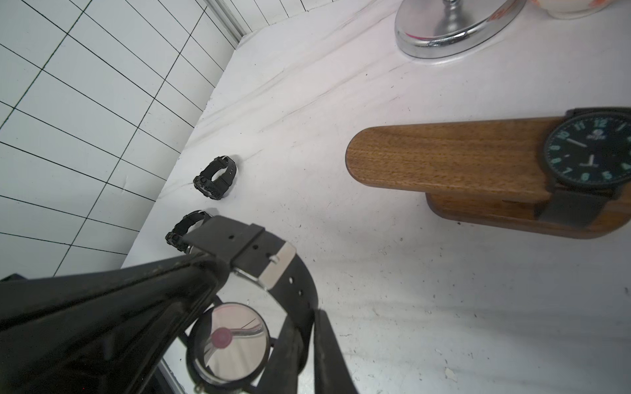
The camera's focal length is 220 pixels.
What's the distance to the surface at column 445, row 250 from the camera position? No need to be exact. 0.22 metres
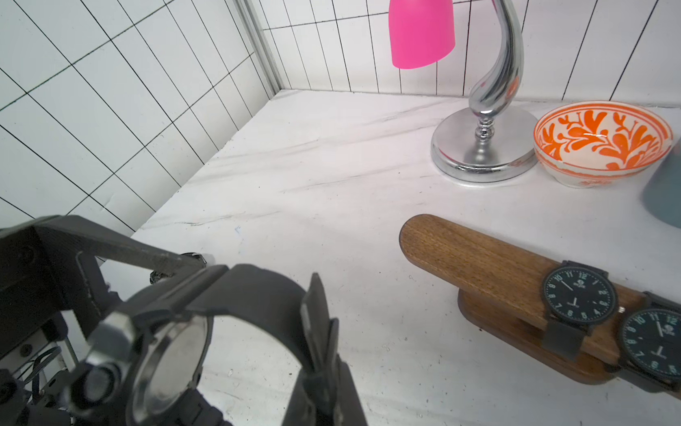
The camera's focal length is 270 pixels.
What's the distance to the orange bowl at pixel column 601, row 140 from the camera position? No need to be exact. 0.34 metres
